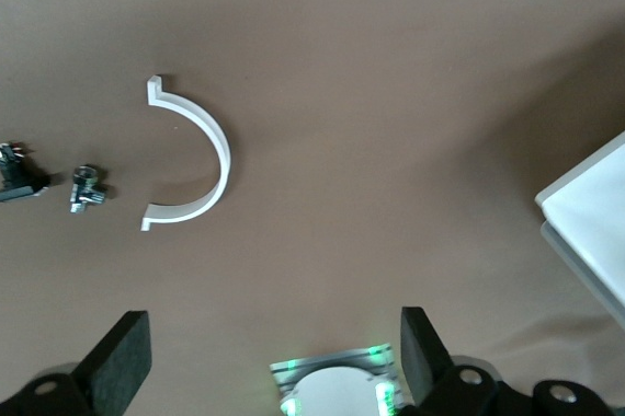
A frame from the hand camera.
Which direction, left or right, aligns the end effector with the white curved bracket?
Left, that's it.

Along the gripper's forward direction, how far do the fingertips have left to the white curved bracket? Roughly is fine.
The white curved bracket: 338mm.

